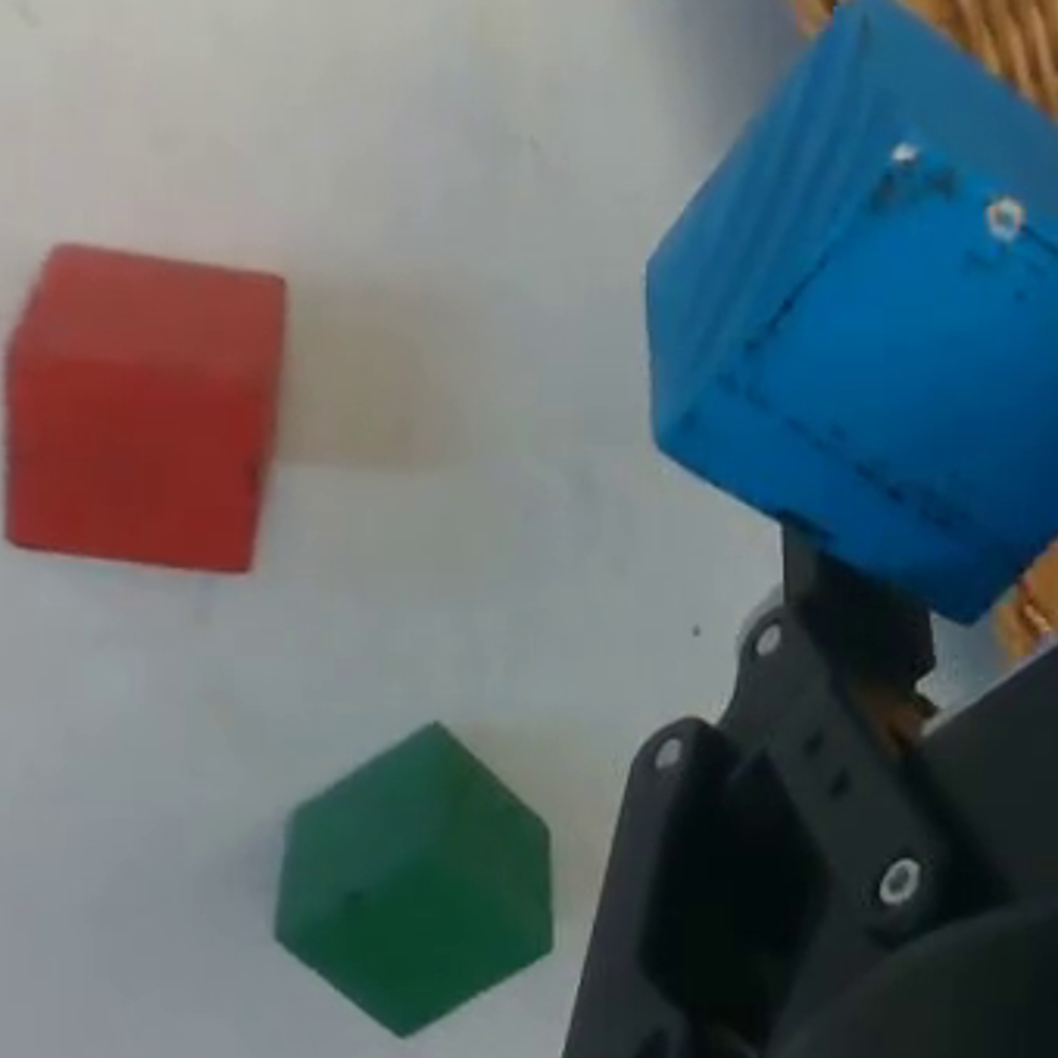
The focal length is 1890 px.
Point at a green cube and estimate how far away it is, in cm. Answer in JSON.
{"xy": [413, 894], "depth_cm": 46.4}
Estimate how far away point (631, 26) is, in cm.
39.9
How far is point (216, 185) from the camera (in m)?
0.408
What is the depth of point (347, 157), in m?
0.408
